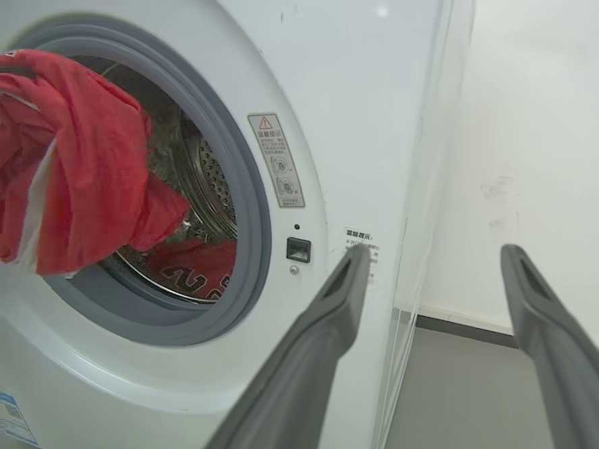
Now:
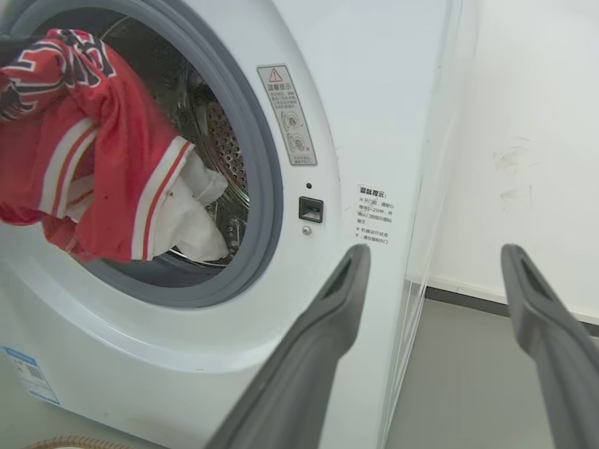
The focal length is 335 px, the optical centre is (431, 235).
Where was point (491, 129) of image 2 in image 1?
[478, 160]
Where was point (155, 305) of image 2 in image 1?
[140, 343]
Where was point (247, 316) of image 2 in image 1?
[233, 355]
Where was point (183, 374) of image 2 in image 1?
[166, 415]
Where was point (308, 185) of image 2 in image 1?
[296, 226]
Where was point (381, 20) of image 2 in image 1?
[366, 75]
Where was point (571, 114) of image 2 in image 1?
[555, 146]
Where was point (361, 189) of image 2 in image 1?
[347, 231]
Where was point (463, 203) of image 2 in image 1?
[453, 231]
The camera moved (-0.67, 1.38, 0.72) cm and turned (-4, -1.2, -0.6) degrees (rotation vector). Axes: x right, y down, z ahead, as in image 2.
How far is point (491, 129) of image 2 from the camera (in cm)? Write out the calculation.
Match in image 1: (478, 160)
Lens distortion: small
Corrected for the turn = (478, 160) rotated by (4, 1.2, 0.6) degrees = (487, 135)
Parallax in y = 135 - 129 = 6 px, too small to triangulate
Estimated depth ≈ 84.4 cm
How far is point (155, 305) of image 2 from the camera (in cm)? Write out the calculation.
Match in image 1: (140, 343)
Lens distortion: too large to triangulate
Estimated depth ≈ 40.3 cm
